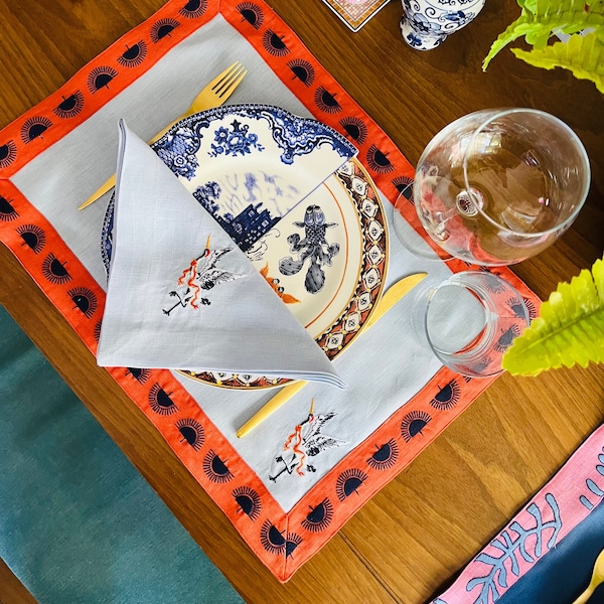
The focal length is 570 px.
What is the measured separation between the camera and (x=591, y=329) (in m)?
0.35

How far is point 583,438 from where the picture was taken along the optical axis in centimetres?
59

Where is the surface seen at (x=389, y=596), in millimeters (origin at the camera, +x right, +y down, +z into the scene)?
(90, 304, 588)

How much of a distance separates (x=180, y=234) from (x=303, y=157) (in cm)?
14

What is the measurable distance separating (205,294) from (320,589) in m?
0.33

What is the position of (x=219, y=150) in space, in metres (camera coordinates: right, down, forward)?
(-0.08, -0.15, 0.55)

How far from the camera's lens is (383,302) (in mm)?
571

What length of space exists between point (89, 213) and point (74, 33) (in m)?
0.20

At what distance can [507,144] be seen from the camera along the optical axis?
1.61 feet

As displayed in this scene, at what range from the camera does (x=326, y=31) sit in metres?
0.61

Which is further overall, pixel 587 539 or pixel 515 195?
pixel 587 539

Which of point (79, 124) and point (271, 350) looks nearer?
point (271, 350)

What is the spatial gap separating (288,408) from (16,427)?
350 mm

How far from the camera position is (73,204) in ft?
1.90

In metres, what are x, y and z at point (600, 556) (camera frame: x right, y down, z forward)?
(0.32, 0.28, 0.62)

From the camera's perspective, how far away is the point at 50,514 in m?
0.68

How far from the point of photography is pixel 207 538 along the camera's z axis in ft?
1.88

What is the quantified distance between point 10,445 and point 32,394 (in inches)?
2.7

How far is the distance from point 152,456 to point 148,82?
0.39m

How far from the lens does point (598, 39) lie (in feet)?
1.22
